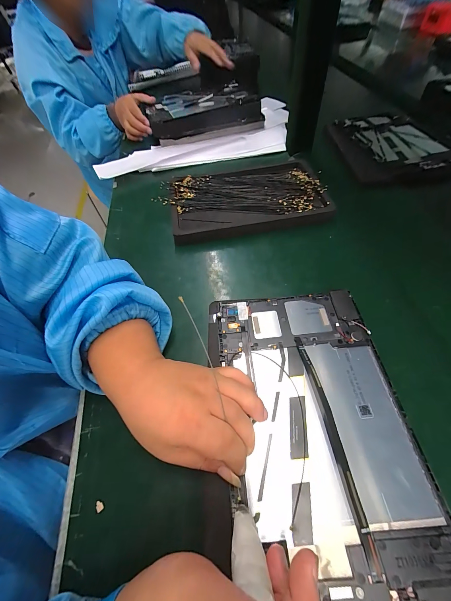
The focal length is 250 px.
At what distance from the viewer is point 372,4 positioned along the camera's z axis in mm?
887

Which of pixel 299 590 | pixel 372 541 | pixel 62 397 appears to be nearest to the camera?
pixel 299 590

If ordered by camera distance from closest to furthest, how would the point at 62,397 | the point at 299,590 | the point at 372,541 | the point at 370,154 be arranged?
the point at 299,590, the point at 372,541, the point at 62,397, the point at 370,154

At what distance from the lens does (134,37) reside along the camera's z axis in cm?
73.9

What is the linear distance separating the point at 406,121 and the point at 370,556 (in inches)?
26.36

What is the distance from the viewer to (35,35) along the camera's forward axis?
611 millimetres

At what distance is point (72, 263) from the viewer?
237 mm

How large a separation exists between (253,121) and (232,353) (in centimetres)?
54.2

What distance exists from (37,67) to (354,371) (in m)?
1.020

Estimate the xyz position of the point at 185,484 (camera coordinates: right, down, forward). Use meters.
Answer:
(-0.034, 0.159, 0.212)

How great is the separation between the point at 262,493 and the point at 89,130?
0.807 meters

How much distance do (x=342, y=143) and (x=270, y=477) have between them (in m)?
0.578

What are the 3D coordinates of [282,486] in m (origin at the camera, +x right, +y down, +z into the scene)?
(0.043, 0.140, 0.185)

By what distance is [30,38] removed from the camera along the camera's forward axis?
62.4 cm

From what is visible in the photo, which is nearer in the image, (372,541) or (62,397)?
(372,541)

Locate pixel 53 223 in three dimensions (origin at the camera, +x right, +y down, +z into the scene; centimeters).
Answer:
(-16.3, -7.3, 23.2)

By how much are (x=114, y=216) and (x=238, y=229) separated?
8.94 inches

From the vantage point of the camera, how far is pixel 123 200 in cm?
44.8

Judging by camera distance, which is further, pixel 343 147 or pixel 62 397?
pixel 343 147

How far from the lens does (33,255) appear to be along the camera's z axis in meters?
0.212

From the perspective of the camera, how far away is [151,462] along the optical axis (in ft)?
0.732

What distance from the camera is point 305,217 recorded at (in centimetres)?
36.2

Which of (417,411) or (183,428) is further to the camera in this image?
(417,411)
